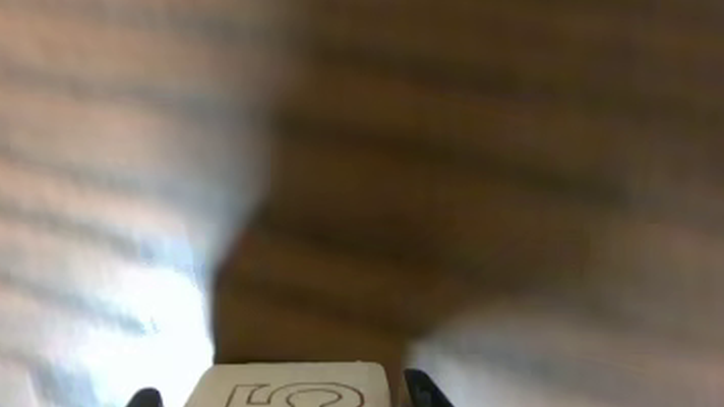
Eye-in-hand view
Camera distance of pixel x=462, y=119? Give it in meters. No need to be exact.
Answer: 0.10 m
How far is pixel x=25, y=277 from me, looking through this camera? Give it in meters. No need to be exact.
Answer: 0.11 m
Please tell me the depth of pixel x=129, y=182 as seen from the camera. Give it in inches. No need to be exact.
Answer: 4 in
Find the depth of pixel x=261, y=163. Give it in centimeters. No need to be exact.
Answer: 10 cm
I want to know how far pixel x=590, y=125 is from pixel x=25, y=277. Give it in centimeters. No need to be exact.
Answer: 10 cm
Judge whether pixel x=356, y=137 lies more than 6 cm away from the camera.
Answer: yes
